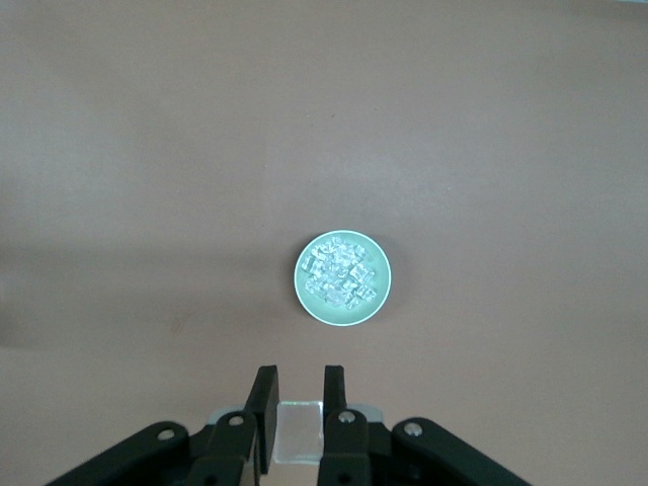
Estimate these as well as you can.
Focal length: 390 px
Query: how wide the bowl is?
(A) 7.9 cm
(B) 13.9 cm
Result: (B)
